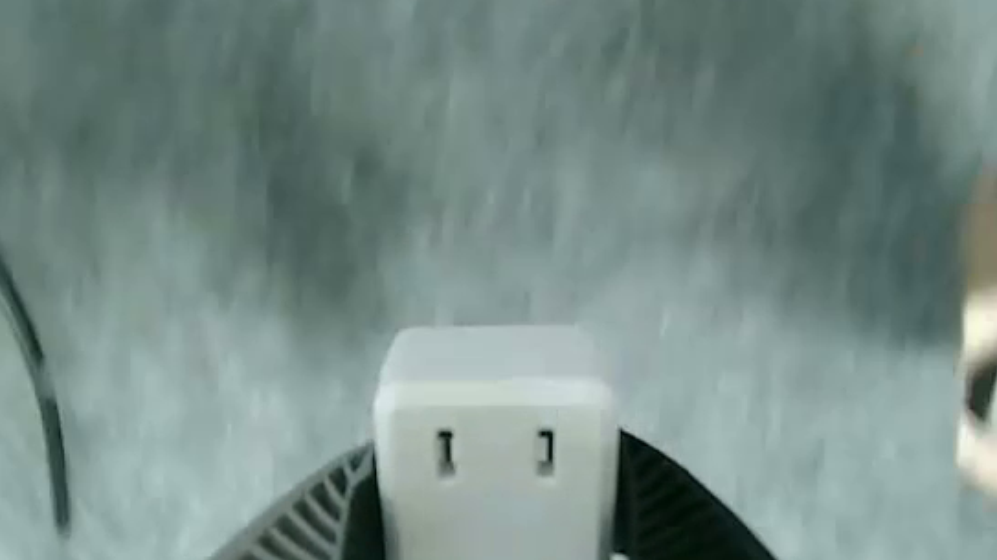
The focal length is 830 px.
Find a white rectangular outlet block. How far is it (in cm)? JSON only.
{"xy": [494, 417], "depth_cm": 10.3}
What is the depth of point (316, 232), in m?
0.187
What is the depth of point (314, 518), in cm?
10.4
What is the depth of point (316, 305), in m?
0.194
